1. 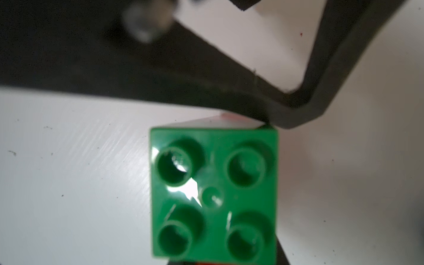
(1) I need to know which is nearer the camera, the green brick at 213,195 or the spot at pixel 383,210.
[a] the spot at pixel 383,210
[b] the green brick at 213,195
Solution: [b] the green brick at 213,195
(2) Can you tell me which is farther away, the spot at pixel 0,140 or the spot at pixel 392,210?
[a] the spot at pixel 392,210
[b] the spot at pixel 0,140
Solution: [b] the spot at pixel 0,140
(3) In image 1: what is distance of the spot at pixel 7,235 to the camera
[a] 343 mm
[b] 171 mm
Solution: [b] 171 mm
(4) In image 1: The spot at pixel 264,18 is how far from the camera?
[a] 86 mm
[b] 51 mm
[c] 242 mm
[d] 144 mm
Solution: [d] 144 mm
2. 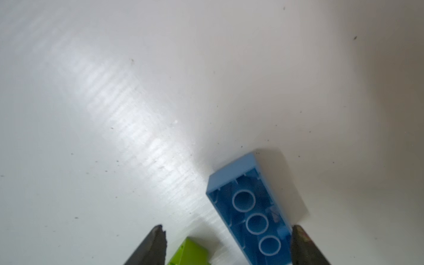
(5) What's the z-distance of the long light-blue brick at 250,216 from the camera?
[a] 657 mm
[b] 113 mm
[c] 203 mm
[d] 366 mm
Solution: [b] 113 mm
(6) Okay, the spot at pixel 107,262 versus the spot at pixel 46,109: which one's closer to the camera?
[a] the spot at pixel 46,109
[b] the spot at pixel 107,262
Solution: [a] the spot at pixel 46,109
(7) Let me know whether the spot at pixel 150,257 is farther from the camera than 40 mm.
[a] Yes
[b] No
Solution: [a] Yes
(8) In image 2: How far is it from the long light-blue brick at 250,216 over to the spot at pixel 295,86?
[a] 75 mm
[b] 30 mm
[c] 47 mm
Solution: [a] 75 mm
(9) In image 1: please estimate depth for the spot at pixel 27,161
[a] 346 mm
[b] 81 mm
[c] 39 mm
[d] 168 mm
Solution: [d] 168 mm
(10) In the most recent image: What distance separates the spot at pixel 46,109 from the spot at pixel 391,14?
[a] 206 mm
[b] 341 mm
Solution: [a] 206 mm
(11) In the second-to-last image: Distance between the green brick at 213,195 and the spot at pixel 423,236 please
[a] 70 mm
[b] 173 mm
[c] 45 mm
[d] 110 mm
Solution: [b] 173 mm
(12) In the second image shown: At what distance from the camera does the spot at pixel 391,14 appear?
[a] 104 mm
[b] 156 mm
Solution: [a] 104 mm
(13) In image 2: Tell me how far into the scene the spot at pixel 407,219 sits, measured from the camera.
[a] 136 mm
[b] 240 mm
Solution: [a] 136 mm
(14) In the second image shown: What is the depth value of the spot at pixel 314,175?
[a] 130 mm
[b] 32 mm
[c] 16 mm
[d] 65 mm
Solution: [a] 130 mm
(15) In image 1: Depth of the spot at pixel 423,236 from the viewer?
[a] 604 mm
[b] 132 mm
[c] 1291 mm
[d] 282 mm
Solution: [b] 132 mm
